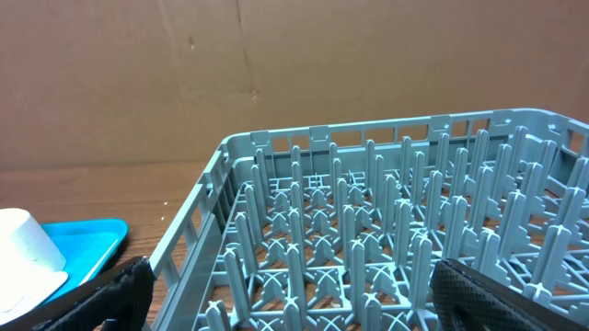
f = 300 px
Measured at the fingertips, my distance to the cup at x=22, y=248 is 38.3 centimeters.
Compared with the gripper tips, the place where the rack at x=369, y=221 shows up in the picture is higher.
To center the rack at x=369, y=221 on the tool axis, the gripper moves 9.3 centimeters right and 14.3 centimeters down.
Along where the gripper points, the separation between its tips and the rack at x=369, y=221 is 23.1 centimeters.
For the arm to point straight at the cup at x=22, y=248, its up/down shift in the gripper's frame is 15.0 centimeters down.
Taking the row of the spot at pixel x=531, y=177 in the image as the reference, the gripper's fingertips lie below it.
